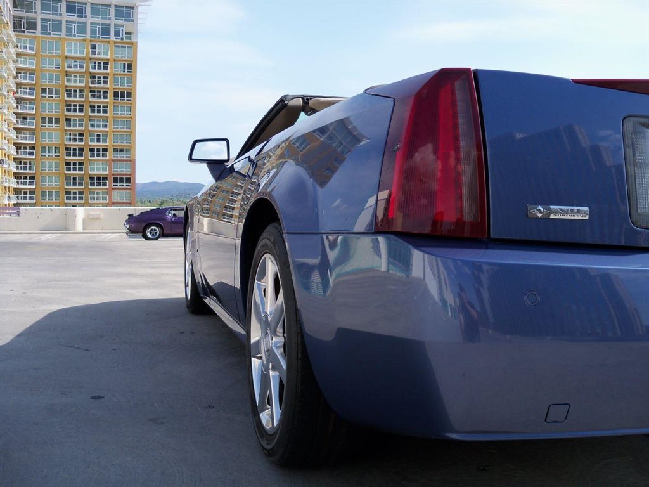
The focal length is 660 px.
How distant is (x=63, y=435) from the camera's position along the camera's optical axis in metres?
2.59

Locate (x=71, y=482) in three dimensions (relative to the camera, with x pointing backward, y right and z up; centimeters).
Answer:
(-216, -82, -78)

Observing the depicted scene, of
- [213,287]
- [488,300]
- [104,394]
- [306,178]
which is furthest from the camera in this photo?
[213,287]

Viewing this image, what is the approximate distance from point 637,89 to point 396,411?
1084 mm

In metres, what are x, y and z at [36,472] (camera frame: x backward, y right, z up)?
(-2.24, -0.97, -0.77)

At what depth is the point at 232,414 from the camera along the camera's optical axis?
290cm

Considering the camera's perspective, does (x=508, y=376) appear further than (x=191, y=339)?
No

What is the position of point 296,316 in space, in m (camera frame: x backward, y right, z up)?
(-2.09, -0.09, -0.23)

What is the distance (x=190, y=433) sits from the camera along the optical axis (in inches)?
104

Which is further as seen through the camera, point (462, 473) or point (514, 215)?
point (462, 473)

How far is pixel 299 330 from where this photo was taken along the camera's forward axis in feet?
6.83

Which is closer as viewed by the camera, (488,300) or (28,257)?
(488,300)

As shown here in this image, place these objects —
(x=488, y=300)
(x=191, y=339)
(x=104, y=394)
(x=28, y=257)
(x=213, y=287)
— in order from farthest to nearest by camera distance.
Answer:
(x=28, y=257) → (x=191, y=339) → (x=213, y=287) → (x=104, y=394) → (x=488, y=300)

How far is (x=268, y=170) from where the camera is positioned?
2.59 m

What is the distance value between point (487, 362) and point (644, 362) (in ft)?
1.34

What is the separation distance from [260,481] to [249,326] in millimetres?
683

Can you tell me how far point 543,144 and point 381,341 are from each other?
66 cm

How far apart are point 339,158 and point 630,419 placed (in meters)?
1.05

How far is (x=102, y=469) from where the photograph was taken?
2.26 metres

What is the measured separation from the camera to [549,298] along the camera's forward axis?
5.23 feet

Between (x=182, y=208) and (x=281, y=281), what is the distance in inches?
880

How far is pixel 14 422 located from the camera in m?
2.76

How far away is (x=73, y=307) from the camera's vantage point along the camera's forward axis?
5875 mm
